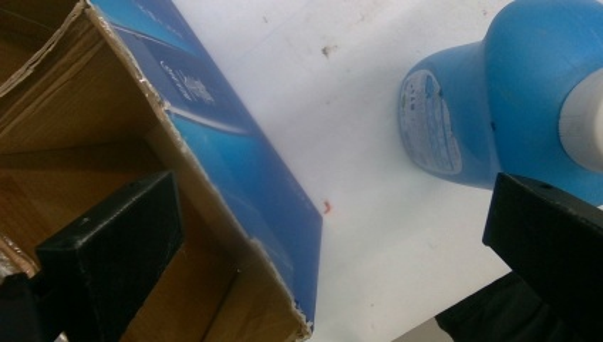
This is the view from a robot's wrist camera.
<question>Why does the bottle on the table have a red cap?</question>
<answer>The bottle's cap is actually white, not red.</answer>
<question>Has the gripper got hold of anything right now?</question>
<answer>No, it doesn't appear to be holding anything.</answer>
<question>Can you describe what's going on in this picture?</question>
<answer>An open cardboard box with a printed outer side sits on a pale, slightly marked surface, and a plastic bottle stands on the right. Two dark gripper fingers reach in from the lower left and lower right.</answer>
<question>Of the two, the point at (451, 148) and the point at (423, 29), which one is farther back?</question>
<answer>point at (423, 29)</answer>
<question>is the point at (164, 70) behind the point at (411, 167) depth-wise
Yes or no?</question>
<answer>No.</answer>
